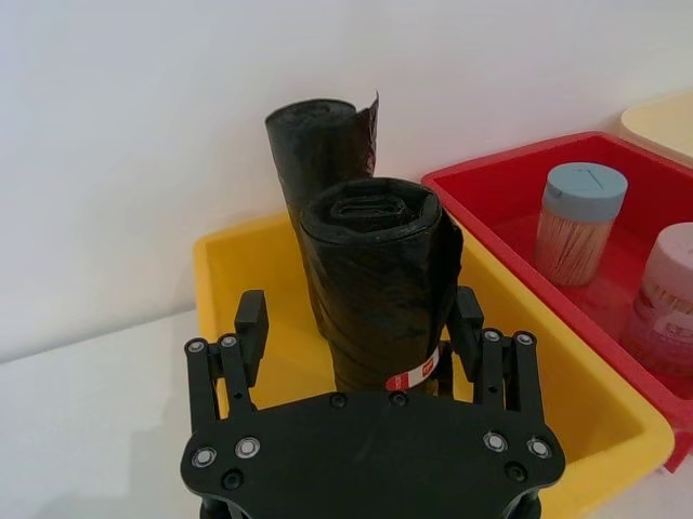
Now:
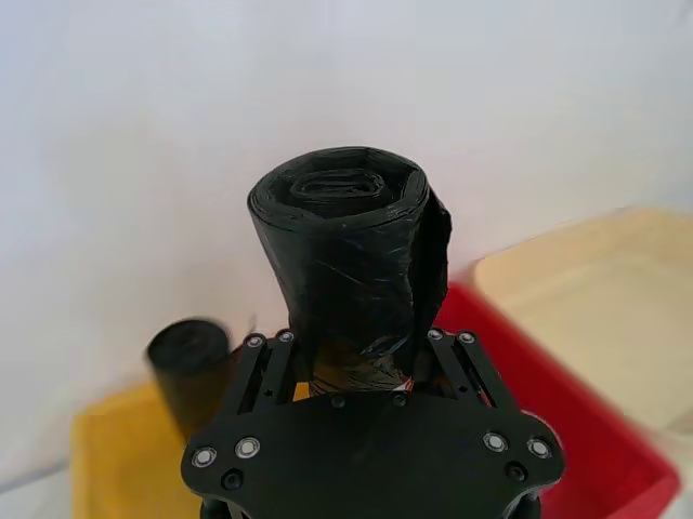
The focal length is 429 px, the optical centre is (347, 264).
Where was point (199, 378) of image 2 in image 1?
[330, 130]
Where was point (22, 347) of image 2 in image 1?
[152, 159]
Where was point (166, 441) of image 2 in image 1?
[284, 282]
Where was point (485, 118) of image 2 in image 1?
out of view
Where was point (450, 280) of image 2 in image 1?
[593, 134]
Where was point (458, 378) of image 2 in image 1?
on the gripper
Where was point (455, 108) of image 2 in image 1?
out of view
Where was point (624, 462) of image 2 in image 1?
out of view
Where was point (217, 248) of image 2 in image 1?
[336, 57]
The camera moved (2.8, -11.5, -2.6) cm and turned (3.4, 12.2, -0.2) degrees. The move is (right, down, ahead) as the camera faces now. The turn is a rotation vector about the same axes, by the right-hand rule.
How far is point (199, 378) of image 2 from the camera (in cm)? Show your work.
Match in image 1: (330, 130)
Lens distortion: small
Corrected for the turn = (330, 130) rotated by (-3.4, -12.2, 0.2) degrees = (238, 154)
Disparity in y = 154 - 378 = -224 px
Pixels from centre = 154 - 264 = -110 px
Depth = (focal length * move down - pixels from centre * move ahead) / disparity = (429 * (-11.5) - (-110) * (-2.6)) / (-224) = (-4933.5 - 286) / (-224) = -5219.5 / (-224) = 23.3 cm
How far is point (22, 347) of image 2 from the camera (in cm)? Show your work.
Match in image 1: (152, 159)
Lens distortion: small
Corrected for the turn = (152, 159) rotated by (-3.4, -12.2, 0.2) degrees = (32, 173)
Disparity in y = 173 - 347 = -174 px
Pixels from centre = 173 - 264 = -91 px
Depth = (focal length * move down - pixels from centre * move ahead) / disparity = (429 * (-11.5) - (-91) * (-2.6)) / (-174) = (-4933.5 - 236.6) / (-174) = -5170.1 / (-174) = 29.7 cm
